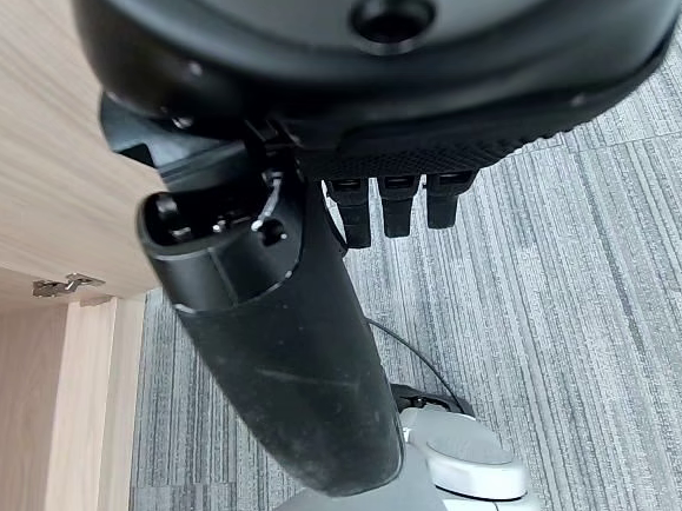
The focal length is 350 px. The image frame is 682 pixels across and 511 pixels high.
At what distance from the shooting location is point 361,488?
11.6 cm

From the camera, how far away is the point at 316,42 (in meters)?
0.048

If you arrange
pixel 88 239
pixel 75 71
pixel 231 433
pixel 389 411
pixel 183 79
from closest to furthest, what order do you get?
pixel 183 79 < pixel 389 411 < pixel 75 71 < pixel 88 239 < pixel 231 433

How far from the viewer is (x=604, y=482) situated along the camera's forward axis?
1.529 feet

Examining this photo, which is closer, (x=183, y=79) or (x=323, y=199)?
(x=183, y=79)

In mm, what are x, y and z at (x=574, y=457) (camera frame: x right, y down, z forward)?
(324, 281, 483)

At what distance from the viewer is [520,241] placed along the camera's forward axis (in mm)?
592

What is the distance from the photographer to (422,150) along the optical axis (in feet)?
0.222

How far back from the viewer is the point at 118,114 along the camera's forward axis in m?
0.064

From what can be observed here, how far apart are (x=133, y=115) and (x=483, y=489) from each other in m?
0.299

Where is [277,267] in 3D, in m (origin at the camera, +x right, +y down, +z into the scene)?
(-0.013, 0.002, 0.072)

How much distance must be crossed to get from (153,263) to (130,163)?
354 mm

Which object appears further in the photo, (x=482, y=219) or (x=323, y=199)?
(x=482, y=219)

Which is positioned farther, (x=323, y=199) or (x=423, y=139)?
(x=323, y=199)

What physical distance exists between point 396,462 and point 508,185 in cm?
60.5

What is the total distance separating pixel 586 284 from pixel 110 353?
2.600ft

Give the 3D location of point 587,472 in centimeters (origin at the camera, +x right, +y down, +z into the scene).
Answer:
(33.7, 29.8, 47.4)

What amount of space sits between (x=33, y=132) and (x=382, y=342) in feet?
1.639

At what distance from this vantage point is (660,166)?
1.896 ft

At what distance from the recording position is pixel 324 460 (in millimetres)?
99

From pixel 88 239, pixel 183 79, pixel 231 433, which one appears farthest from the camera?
pixel 231 433

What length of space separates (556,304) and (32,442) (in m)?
0.885

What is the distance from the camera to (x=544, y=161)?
24.59 inches
